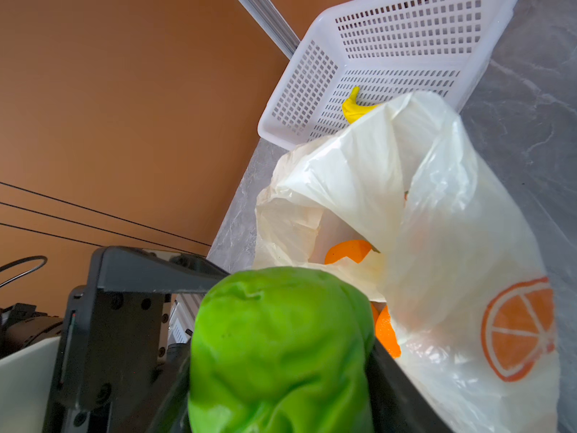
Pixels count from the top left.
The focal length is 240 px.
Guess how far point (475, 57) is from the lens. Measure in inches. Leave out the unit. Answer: 10.1
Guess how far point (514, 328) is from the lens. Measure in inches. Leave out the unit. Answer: 4.6
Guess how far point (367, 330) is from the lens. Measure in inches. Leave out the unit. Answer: 3.3
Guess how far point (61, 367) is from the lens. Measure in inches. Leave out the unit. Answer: 5.0
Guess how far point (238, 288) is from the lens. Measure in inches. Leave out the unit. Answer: 3.2
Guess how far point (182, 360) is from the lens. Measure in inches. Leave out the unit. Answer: 3.1
